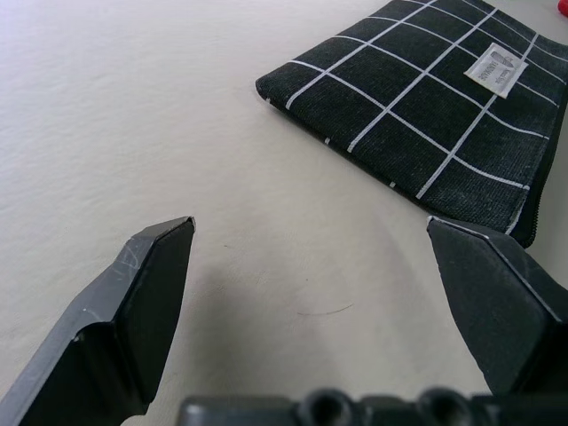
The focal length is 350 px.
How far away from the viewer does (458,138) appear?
0.524 feet

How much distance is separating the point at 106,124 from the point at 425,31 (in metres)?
0.18

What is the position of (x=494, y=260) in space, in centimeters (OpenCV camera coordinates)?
(4.4, 0.9, 7.2)

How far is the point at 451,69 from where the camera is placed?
0.19 metres

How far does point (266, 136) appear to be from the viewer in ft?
0.52

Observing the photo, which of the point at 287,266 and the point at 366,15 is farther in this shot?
the point at 366,15

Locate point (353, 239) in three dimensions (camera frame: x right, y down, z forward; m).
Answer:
(0.028, 0.010, 0.138)

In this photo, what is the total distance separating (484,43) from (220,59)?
0.16m

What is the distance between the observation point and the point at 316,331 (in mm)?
114

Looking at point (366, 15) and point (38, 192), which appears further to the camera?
point (366, 15)

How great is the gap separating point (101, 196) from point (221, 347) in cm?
6.8

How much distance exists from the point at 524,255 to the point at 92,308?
0.08 m

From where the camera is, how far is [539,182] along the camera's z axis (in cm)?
15.1

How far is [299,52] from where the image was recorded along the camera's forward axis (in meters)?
0.20

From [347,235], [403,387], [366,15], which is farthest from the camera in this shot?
[366,15]

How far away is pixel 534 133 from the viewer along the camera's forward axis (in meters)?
0.17

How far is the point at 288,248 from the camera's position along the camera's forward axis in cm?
13.0

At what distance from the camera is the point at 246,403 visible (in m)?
0.05

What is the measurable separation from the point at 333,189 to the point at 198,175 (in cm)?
5.6

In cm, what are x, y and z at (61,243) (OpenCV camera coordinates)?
(-7.1, 0.9, 11.0)

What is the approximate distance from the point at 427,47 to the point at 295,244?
146mm

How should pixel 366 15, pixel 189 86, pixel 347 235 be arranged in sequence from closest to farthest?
1. pixel 347 235
2. pixel 189 86
3. pixel 366 15

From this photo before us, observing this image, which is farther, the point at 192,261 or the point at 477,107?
the point at 477,107
